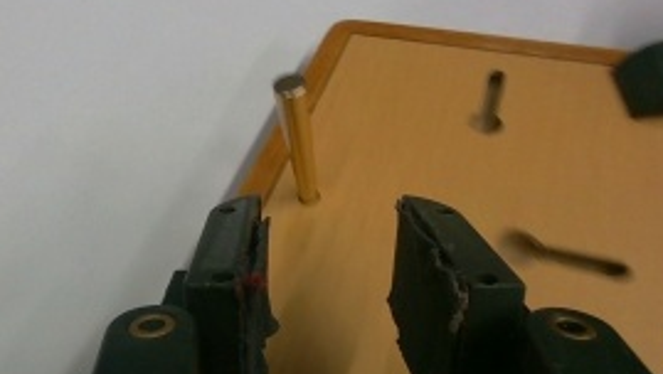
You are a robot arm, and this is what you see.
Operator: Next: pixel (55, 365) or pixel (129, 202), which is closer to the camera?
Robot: pixel (55, 365)
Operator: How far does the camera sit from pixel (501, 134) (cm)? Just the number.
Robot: 17.9
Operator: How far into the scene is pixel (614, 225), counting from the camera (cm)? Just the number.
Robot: 15.8
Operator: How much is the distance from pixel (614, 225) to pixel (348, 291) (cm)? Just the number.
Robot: 7.9
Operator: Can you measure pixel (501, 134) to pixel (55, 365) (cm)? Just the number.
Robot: 15.0
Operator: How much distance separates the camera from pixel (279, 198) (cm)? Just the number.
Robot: 16.3
